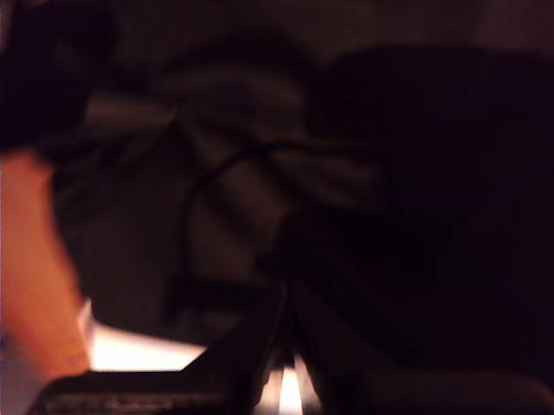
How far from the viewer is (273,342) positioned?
0.094 metres

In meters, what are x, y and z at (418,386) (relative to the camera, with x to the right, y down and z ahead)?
(0.019, 0.025, 0.055)

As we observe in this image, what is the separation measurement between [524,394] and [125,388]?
5.4 cm

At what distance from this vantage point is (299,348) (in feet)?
0.348

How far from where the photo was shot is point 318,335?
3.63 inches

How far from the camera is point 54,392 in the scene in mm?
54

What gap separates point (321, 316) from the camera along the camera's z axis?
10.2 centimetres

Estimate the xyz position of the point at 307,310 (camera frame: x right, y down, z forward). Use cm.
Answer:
(0.7, 2.8, 10.5)

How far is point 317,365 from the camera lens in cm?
8.5

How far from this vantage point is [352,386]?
0.060 m

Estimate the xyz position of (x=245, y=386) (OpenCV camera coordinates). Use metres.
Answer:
(-0.006, 0.030, 0.067)

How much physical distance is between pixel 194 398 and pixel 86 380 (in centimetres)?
1.6

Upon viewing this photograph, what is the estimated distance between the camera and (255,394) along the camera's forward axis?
76 mm

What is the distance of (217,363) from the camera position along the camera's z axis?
7.9 cm
